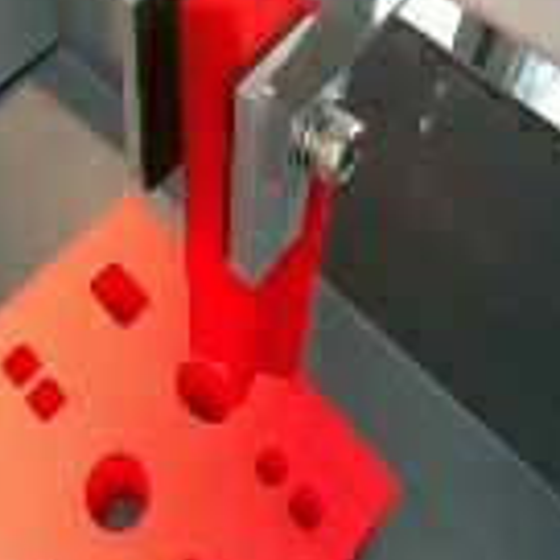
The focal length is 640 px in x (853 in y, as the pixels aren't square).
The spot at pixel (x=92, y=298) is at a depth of 0.398 m.
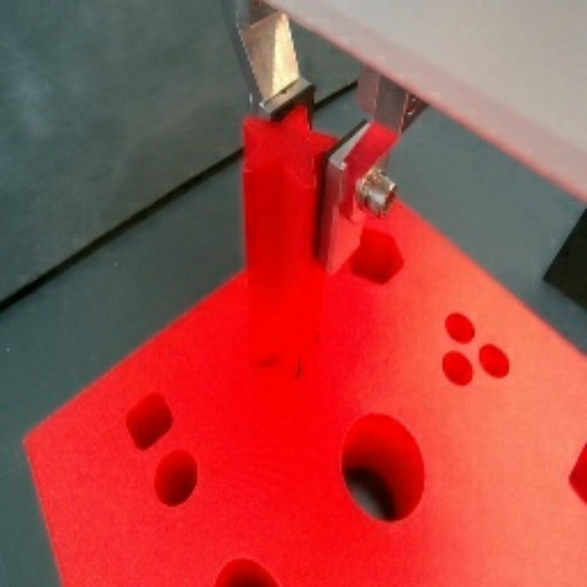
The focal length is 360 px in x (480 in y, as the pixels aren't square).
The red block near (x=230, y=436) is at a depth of 0.163 m.
